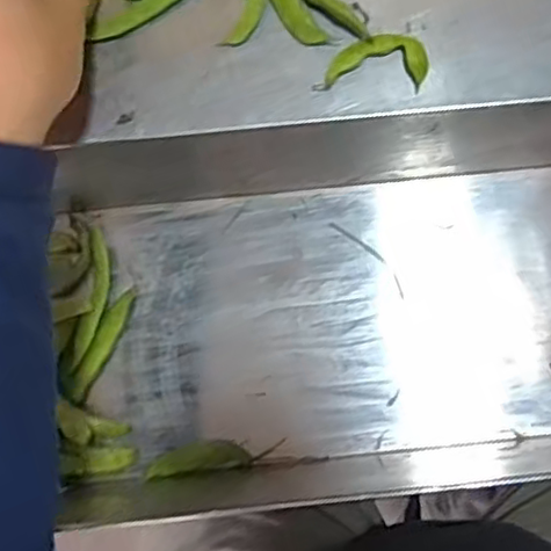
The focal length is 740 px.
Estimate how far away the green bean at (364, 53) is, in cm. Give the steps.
Edge pixels: (327, 67), (429, 66)
True size: about 6.1 cm
Size in pixels = sqrt((429 - 327)^2 + (67 - 66)^2) = 102 px
Distance = focal length * true size / size in pixels = 740 * 6.1 / 102 = 44.3 cm
